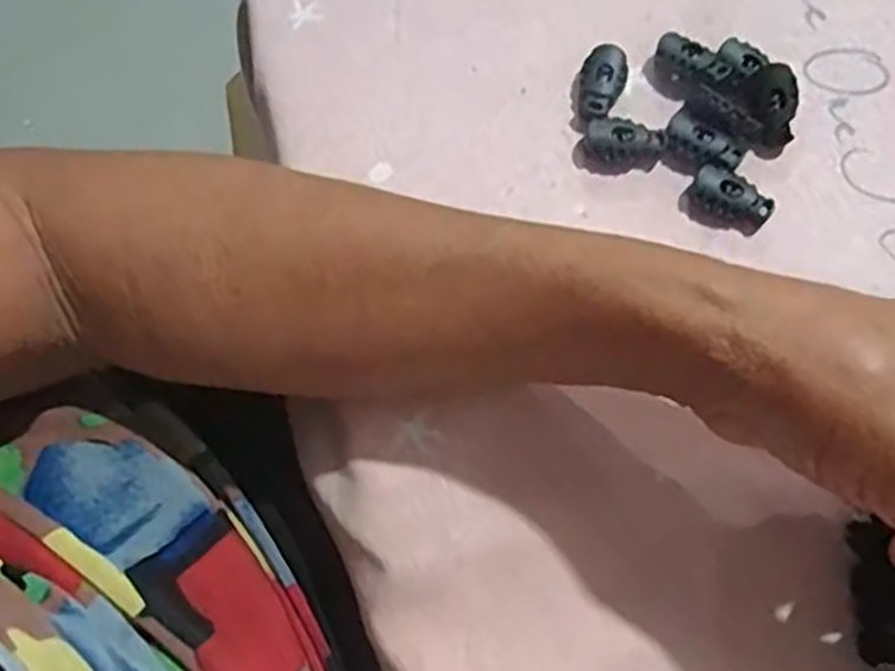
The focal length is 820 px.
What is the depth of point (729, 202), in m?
0.285
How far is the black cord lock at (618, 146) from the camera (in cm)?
29.7
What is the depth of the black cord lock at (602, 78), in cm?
30.4
